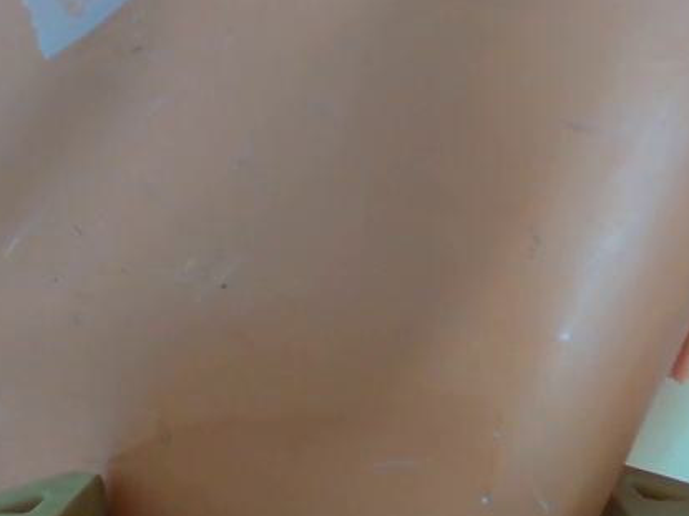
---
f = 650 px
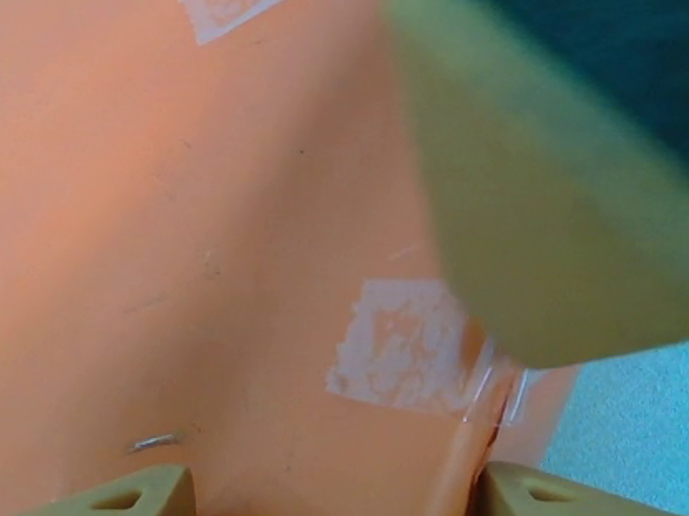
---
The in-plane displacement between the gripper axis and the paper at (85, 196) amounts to 4.6 cm left and 2.9 cm up.
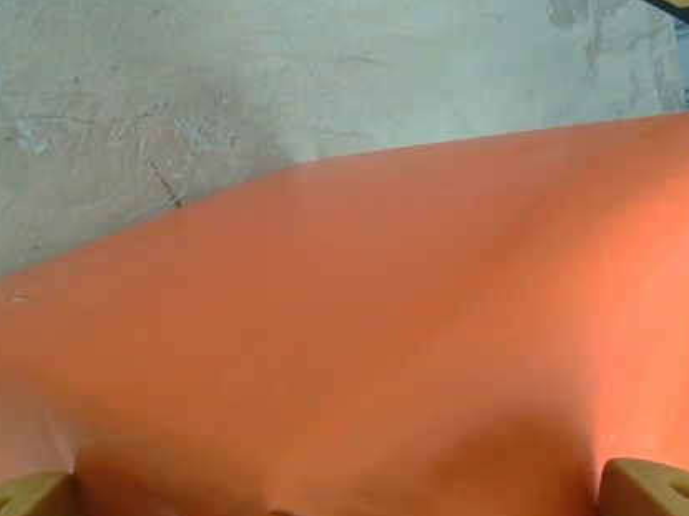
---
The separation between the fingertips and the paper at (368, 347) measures 2.4 cm.
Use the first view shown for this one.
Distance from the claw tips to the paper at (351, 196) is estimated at 4.4 cm.
